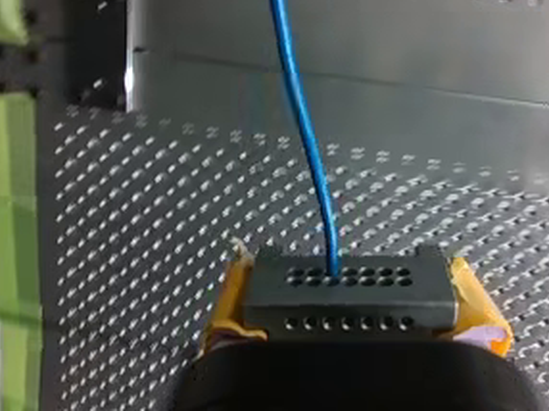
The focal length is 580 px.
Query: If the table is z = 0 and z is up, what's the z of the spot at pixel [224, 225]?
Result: It's 0 millimeters up.
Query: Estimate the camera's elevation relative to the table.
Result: The camera is at 443 millimeters.
